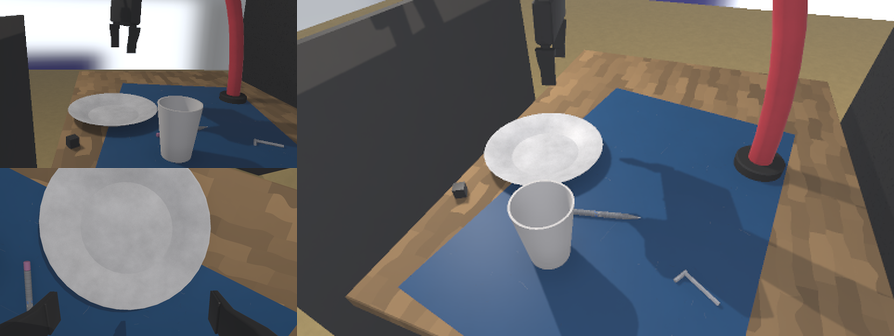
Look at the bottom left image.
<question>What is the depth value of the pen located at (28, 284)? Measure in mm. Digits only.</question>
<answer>330</answer>
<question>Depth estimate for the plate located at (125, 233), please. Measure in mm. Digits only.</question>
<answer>315</answer>
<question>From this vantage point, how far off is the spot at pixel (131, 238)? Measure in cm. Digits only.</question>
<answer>31.7</answer>
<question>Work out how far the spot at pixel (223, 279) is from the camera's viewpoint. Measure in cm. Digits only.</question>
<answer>33.5</answer>
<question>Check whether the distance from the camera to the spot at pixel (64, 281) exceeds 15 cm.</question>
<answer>Yes.</answer>
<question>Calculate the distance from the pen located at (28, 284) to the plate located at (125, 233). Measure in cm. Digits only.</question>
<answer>17.5</answer>
